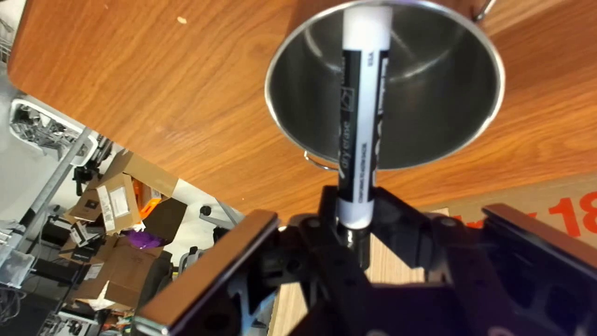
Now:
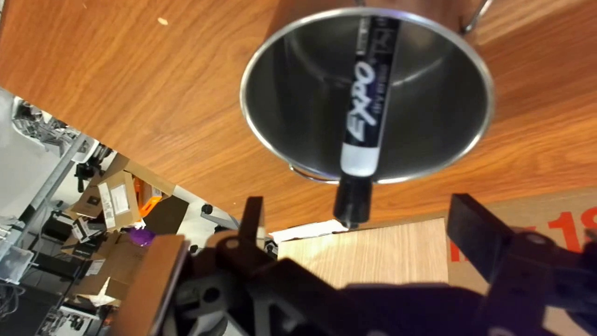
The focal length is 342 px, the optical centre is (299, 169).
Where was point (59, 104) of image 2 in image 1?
[74, 103]
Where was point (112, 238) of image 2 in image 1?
[110, 241]
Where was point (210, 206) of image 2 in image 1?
[208, 207]
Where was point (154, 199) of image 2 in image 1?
[153, 201]
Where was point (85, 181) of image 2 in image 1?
[83, 184]
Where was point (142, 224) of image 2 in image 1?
[141, 226]
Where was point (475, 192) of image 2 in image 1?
[478, 181]
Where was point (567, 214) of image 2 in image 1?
[566, 200]
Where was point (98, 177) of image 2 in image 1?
[96, 180]
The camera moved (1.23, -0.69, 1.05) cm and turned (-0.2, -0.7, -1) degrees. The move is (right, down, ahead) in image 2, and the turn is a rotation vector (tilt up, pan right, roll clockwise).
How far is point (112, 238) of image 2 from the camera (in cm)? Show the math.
Same point in image 1: (110, 241)
Lens distortion: small
With the camera's turn undone = (110, 241) rotated by (0.2, 0.7, 1) degrees = (114, 236)
Disparity in x = 114 - 112 = 2 px, too small to triangulate
Estimated depth: about 251.1 cm
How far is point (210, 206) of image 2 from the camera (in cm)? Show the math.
Same point in image 1: (208, 207)
Lens distortion: small
With the camera's turn undone = (208, 207) rotated by (0.2, 0.7, 1) degrees = (212, 204)
Disparity in x = 212 - 210 = 2 px, too small to triangulate
Estimated depth: about 216.7 cm
